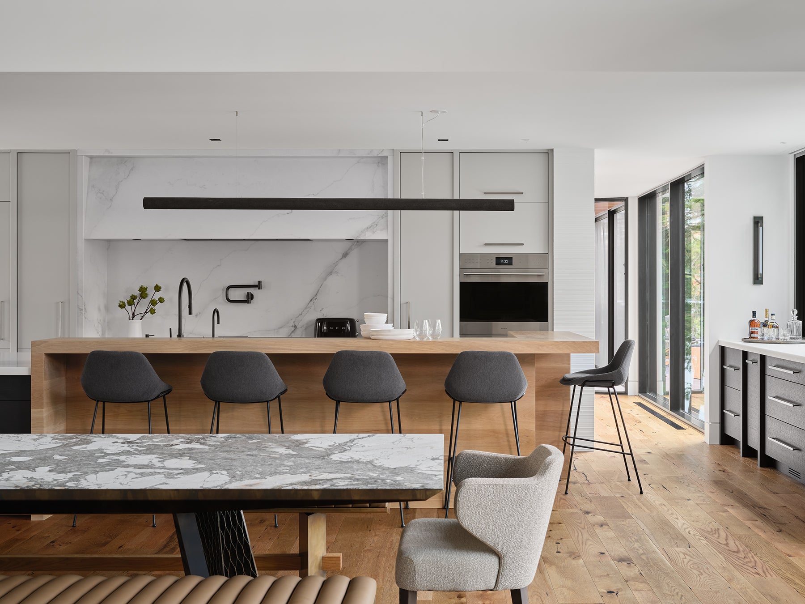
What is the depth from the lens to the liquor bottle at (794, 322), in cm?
492.2
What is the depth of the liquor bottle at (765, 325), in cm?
499.6
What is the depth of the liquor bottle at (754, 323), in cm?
507.8
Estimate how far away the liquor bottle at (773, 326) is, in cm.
495.3
